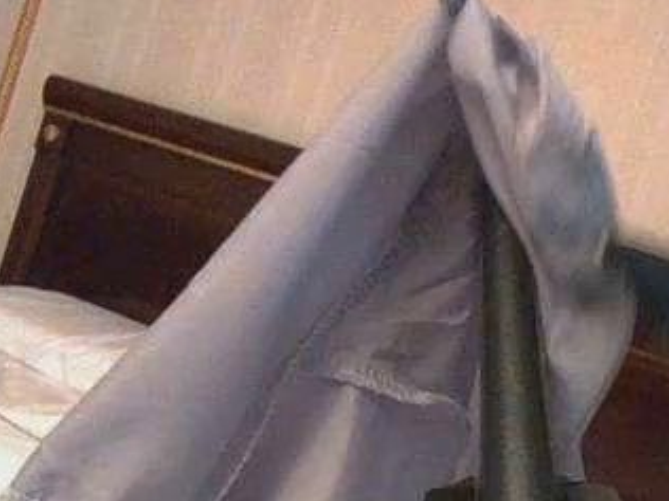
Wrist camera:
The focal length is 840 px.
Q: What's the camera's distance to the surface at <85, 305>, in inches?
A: 83.3 in
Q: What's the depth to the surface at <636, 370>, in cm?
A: 163.3 cm
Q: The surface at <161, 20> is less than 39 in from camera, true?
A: no
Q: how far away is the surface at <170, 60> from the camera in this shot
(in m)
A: 2.267 m
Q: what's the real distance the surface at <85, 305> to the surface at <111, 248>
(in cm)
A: 17.5 cm
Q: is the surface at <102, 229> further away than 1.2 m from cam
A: yes
